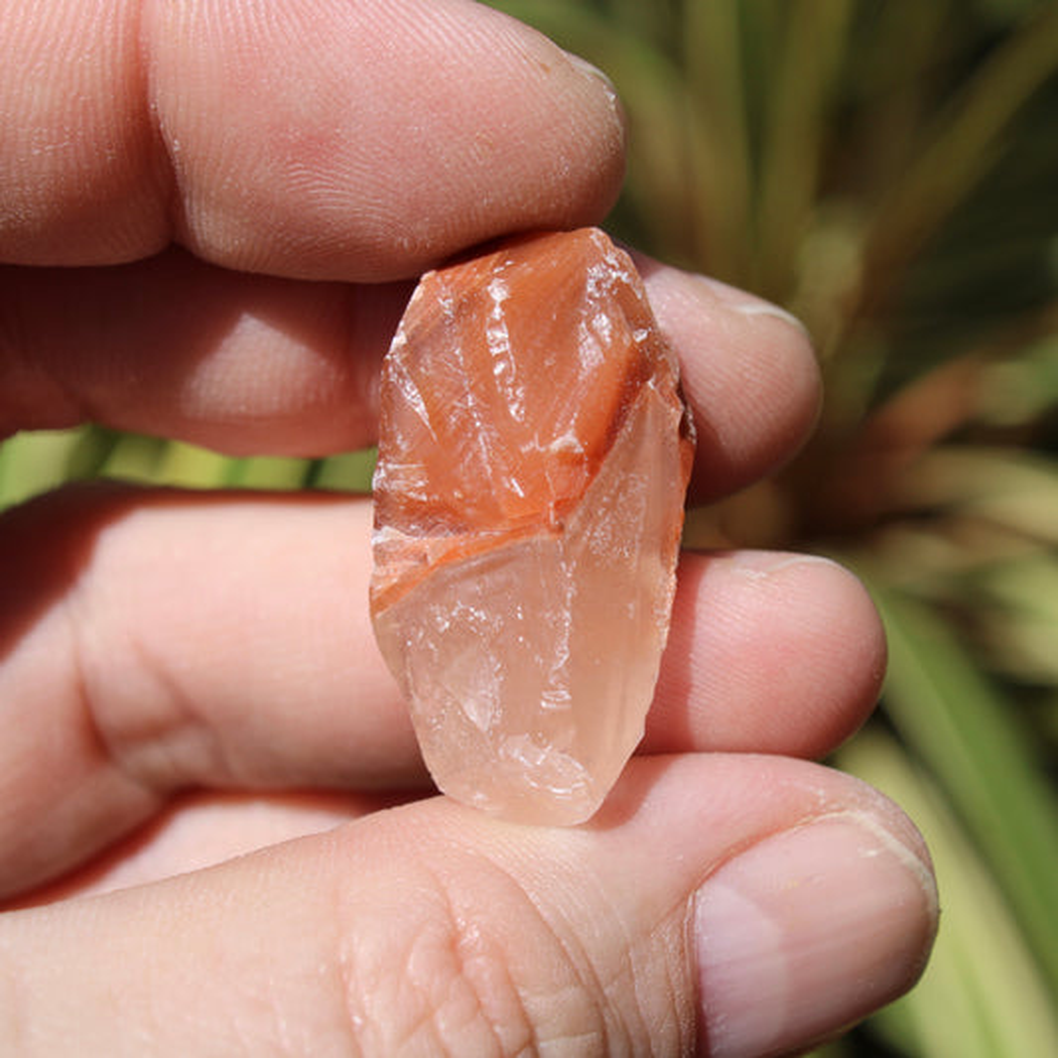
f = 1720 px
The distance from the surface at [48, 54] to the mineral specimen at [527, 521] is 4.6 cm.
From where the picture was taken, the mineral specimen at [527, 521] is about 11.8 cm away.
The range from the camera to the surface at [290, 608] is 13.8 cm.
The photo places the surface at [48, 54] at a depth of 11.7 cm.
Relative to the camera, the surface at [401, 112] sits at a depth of 12.0 cm.
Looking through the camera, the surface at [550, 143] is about 12.1 cm away.
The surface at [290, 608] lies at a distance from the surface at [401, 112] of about 4.1 cm.
